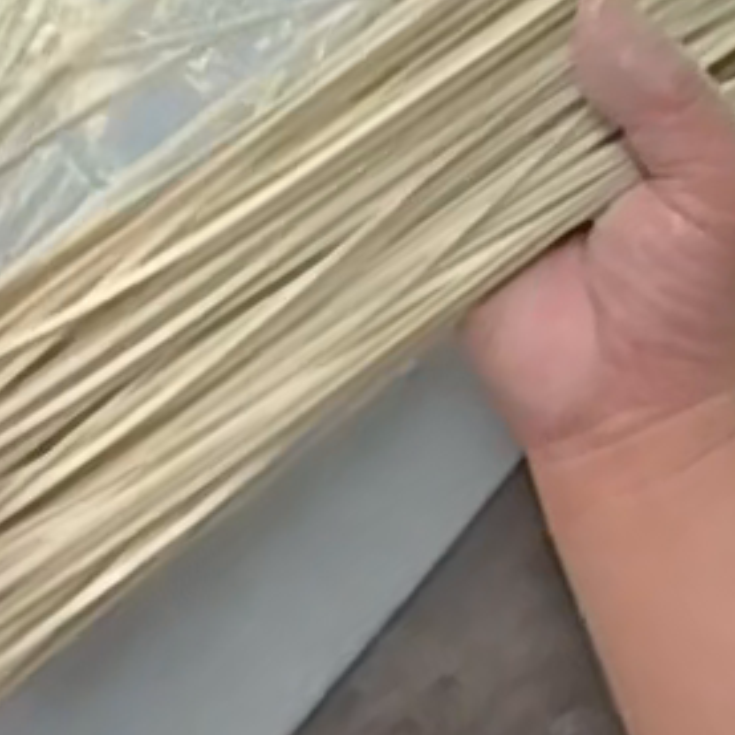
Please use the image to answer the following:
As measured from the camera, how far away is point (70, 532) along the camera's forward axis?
384 mm

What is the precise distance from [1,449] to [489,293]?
4.60 inches

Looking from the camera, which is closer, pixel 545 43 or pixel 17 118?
pixel 545 43

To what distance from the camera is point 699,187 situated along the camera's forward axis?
1.191 feet

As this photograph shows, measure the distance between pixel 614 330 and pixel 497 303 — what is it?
2.9 centimetres

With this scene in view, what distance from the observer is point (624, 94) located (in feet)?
1.182

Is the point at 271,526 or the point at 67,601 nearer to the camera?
the point at 67,601

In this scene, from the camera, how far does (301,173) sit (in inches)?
14.73

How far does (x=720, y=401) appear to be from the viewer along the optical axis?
15.20 inches

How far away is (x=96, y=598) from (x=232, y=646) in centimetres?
9.7

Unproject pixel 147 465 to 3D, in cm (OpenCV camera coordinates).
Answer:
(-5.0, 2.3, 38.5)

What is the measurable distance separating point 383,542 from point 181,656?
6.7 centimetres

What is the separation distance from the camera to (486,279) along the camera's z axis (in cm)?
38.7

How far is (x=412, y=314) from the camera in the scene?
0.388 meters

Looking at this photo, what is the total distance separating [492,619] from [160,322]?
0.156 m

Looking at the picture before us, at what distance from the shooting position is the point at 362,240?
0.379m

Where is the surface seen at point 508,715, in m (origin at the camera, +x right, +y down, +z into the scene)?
(0.041, 0.102, 0.485)

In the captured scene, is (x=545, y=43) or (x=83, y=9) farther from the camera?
(x=83, y=9)

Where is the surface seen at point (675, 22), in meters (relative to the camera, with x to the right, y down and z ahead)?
(0.070, -0.078, 0.373)

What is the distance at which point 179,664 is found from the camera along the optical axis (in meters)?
0.482

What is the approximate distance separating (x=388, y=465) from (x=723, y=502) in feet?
0.399
